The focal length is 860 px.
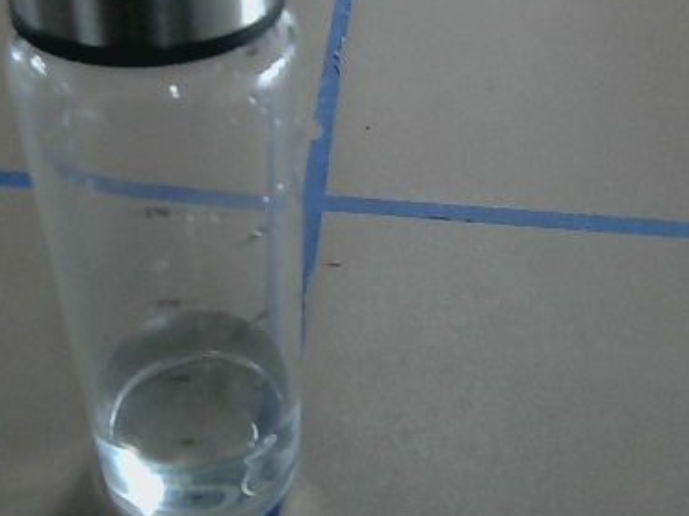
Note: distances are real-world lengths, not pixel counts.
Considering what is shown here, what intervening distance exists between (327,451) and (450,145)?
17.7 cm

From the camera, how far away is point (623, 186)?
0.377 metres

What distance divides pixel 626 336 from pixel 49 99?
0.746 ft

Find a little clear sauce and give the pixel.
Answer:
(184, 438)

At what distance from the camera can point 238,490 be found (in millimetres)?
226

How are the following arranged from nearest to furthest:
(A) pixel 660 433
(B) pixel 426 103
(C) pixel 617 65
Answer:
1. (A) pixel 660 433
2. (B) pixel 426 103
3. (C) pixel 617 65

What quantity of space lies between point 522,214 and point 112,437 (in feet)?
0.678

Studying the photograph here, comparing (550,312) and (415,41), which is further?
(415,41)

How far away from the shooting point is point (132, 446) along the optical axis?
21.1 cm

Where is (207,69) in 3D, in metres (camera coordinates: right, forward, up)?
(-0.024, 0.151, 0.034)

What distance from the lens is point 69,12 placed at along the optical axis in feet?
0.460

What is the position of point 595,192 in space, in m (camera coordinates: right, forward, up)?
(0.107, 0.372, 0.028)

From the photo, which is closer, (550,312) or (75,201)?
(75,201)

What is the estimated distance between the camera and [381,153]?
386 millimetres

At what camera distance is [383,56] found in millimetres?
450

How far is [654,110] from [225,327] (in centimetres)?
30.6

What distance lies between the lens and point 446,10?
1.620ft

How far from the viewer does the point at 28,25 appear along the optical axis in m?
0.146
